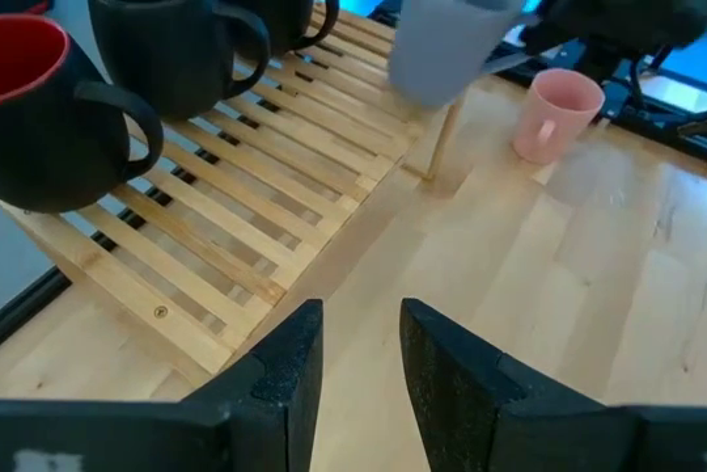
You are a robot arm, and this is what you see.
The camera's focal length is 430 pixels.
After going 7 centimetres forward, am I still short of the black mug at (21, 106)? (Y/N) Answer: Y
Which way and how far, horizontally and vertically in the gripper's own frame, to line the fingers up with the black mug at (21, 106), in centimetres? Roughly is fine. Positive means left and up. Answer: [17, 5]
